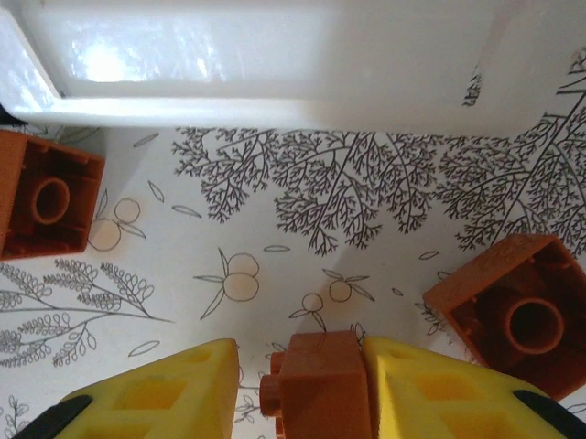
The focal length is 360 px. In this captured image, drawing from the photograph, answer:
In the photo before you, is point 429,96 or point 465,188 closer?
point 429,96

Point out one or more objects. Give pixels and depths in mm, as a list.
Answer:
- orange brick (320, 384): 79 mm

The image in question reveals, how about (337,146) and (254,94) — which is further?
(337,146)

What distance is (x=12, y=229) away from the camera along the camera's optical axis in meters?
0.092

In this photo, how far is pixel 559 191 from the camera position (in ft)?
0.341

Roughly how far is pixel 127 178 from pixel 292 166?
2.10 inches

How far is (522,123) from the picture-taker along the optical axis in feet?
0.248

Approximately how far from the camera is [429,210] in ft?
0.351

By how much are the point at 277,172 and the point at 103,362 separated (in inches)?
3.25

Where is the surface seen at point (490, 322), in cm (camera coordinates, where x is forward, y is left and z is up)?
(8.6, -4.7, -2.5)

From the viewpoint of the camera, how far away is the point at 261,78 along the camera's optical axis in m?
0.074

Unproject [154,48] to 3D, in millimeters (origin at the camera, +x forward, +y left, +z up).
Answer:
(70, 28, 34)

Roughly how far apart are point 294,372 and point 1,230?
7.7 centimetres

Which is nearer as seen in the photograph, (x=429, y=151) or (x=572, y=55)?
(x=572, y=55)

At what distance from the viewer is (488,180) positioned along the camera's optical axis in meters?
0.106

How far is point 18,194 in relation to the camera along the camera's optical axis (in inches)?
3.59

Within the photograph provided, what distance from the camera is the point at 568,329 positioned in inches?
3.31
